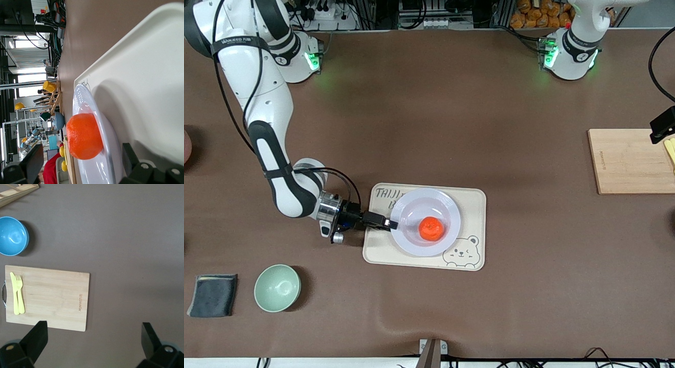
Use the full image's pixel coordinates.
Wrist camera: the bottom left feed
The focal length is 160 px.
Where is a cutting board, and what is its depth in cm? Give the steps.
Position in the image: (54, 298)
Edge pixels: (6, 294), (87, 302)
Apparent span = sqrt((87 - 6)^2 + (302 - 294)^2) = 81 px
True span ≈ 32.4 cm
Distance = focal length * true span / apparent span = 160 * 32.4 / 81 = 64.0 cm
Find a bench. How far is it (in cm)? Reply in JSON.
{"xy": [136, 260], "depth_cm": 59.3}
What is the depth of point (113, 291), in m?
0.616
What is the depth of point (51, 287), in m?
0.612
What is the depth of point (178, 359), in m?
0.099
